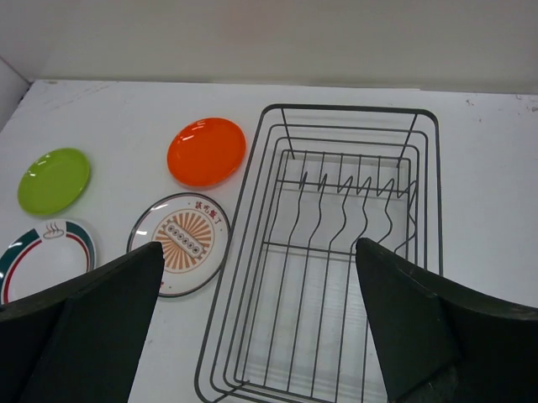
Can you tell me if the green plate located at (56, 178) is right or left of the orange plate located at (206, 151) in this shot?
left

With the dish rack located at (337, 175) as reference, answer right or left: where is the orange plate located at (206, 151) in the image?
left

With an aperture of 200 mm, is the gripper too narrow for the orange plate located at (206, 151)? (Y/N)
N

